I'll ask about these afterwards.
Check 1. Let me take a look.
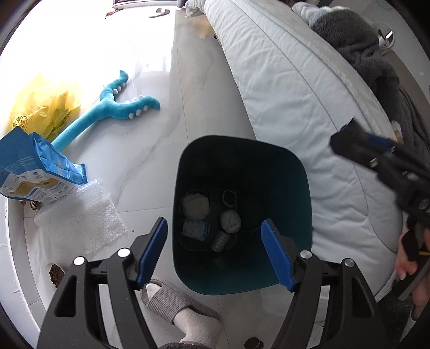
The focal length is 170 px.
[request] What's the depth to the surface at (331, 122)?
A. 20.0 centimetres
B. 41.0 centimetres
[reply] A
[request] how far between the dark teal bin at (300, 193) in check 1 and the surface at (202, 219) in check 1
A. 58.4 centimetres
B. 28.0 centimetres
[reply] B
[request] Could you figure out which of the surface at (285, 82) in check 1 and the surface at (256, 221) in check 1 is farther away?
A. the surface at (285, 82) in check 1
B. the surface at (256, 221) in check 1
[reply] B
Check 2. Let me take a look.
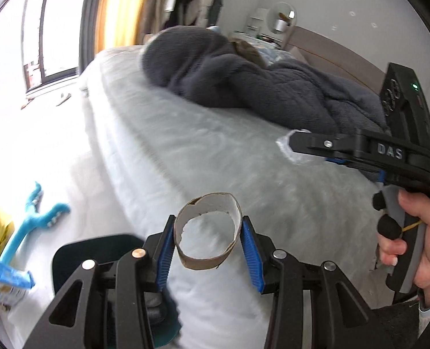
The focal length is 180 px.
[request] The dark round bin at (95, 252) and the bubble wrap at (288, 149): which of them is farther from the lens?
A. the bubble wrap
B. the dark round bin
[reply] B
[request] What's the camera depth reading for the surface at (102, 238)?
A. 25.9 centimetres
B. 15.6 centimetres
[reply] A
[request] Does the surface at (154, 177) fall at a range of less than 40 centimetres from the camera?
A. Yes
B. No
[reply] A
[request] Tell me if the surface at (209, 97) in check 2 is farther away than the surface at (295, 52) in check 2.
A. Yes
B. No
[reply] B
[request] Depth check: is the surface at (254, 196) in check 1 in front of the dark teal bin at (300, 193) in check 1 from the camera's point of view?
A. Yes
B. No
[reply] B
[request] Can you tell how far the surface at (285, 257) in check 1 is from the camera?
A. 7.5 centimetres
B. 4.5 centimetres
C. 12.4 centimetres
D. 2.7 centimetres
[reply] A
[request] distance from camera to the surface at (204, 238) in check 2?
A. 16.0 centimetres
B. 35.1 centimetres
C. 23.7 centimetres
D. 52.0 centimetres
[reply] A
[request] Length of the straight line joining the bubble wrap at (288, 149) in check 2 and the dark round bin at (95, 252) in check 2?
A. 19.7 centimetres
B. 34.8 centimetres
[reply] B
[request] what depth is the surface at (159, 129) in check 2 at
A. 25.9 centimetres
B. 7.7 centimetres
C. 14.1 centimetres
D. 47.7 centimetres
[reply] A
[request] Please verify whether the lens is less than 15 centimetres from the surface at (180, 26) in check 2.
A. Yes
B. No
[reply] B
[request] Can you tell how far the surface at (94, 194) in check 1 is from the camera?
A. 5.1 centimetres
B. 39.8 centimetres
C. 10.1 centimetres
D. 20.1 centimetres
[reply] B
